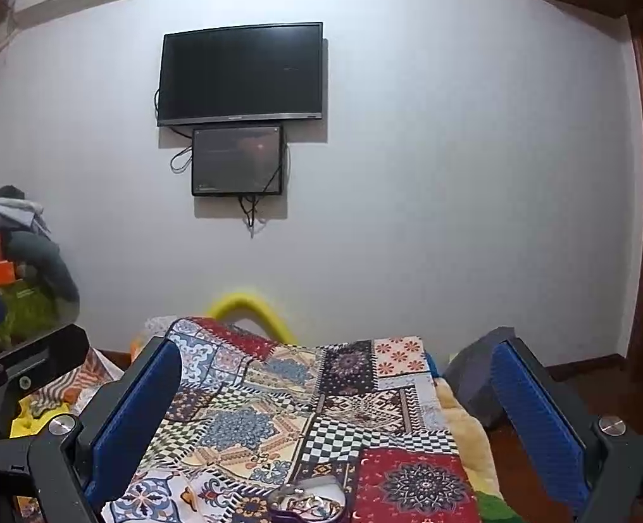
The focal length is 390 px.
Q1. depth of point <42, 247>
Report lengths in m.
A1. about 1.52 m

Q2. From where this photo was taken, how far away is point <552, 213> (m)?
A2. about 1.64 m

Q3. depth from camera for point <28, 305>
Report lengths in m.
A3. about 1.45 m

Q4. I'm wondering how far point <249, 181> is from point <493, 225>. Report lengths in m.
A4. about 1.10 m

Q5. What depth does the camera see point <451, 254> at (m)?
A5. about 1.68 m

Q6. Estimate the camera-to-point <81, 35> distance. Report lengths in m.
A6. about 1.51 m

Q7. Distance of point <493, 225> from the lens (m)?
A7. about 1.65 m

